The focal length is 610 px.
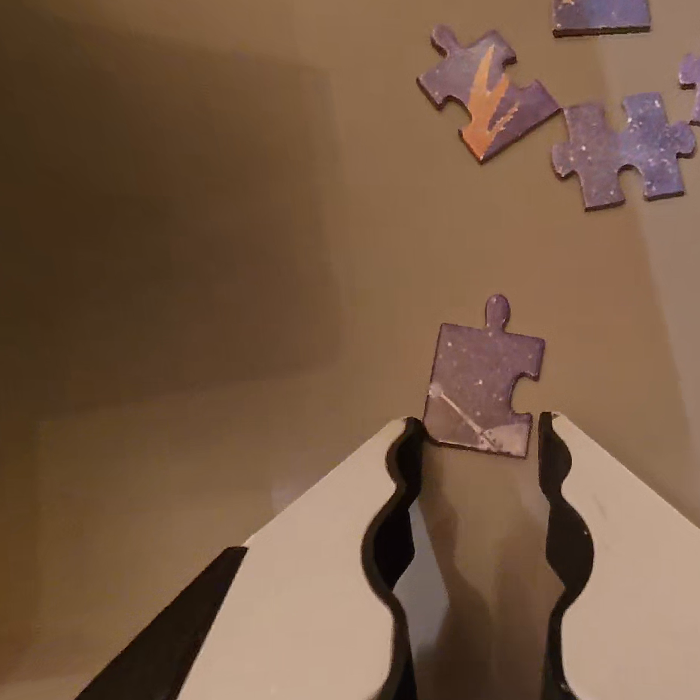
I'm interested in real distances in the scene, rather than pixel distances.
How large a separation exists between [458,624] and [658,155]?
135 mm

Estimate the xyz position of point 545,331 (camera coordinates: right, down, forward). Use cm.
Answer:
(5.1, -0.4, 15.7)

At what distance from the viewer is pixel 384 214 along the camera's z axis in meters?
0.18

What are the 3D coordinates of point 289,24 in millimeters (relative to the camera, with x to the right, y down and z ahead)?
(-13, -88, 208)

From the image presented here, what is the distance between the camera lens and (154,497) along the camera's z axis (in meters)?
0.16

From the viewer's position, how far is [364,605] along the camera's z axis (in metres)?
0.08

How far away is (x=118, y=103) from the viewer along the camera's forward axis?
0.21 m

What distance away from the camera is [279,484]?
0.517 feet

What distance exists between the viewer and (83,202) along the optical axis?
0.20 m

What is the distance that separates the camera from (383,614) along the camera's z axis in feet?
0.25

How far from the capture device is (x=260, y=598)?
84 millimetres

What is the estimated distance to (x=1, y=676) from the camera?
15.5 cm

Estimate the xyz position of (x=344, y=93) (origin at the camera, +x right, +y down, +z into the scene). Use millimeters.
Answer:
(1, -68, 196)
